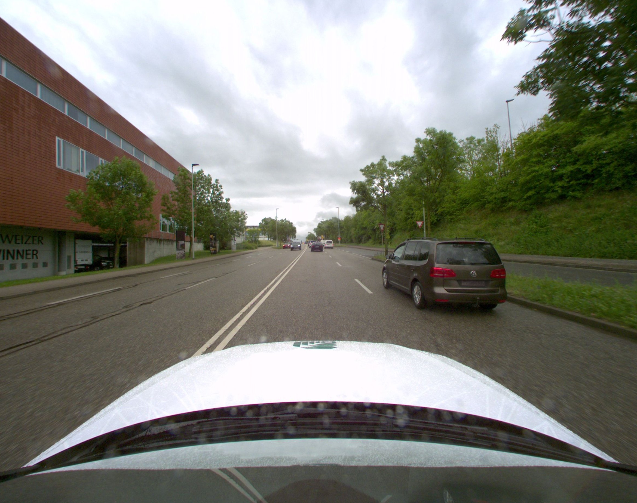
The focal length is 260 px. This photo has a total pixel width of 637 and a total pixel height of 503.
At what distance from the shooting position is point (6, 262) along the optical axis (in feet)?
62.3

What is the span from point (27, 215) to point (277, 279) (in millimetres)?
21159

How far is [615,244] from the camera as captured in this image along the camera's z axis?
12.5 meters

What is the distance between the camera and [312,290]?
27.8 feet

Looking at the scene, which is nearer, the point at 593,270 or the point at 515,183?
the point at 593,270

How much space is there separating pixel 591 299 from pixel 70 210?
3213cm

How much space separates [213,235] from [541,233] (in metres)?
35.2

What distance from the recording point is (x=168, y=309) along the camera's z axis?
6.45 m

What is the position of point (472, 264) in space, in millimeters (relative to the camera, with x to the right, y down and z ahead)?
(3170, 263, 5570)

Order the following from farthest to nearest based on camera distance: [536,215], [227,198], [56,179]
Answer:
[227,198]
[56,179]
[536,215]

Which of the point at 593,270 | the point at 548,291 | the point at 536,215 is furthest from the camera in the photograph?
the point at 536,215

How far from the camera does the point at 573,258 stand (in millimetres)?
12850

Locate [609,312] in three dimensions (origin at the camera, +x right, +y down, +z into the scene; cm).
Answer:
(512, 106, 486)

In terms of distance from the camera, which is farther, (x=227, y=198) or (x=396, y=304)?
(x=227, y=198)

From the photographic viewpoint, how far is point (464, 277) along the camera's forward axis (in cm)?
495

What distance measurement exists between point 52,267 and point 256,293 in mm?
26297

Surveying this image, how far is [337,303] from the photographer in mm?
6708

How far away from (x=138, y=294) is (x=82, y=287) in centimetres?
472

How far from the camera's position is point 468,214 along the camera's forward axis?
85.5ft

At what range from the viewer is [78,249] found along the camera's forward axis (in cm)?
2578

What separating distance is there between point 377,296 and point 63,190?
91.6 ft

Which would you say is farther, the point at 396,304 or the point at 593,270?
the point at 593,270

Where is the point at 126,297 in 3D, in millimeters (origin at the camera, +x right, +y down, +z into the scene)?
(-6304, 1489, 8539)
